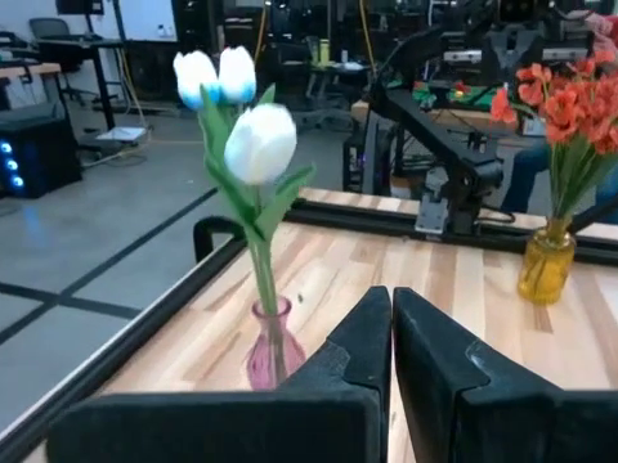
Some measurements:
I need to know which is nearer the camera, the surface at (116, 385) or the surface at (152, 193). Format: JSON
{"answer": "surface at (116, 385)"}

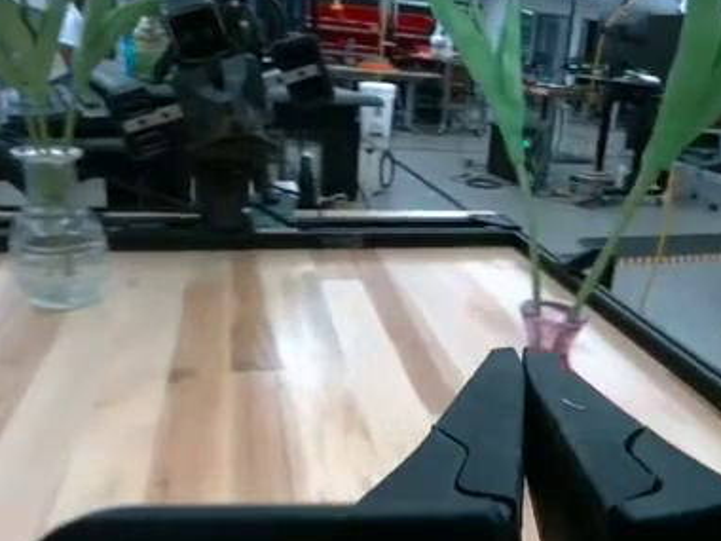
I need to know which is nearer the camera, the surface at (215, 380) or the surface at (48, 202). Format: JSON
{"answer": "surface at (215, 380)"}

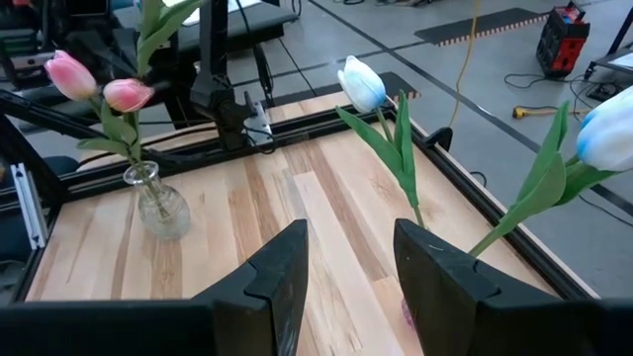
I need to know which is nearer the camera, the surface at (445, 107) or the surface at (293, 251). Format: JSON
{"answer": "surface at (293, 251)"}

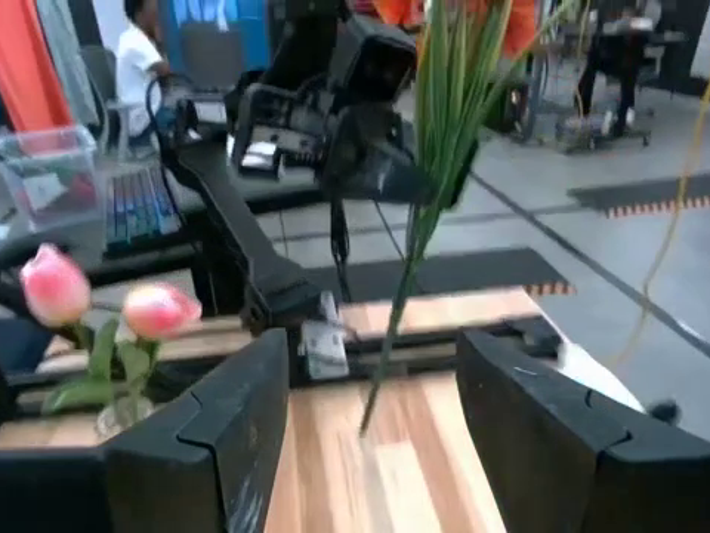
I need to know which is nearer the camera, the surface at (676, 190) or the surface at (210, 110). Format: JSON
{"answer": "surface at (210, 110)"}

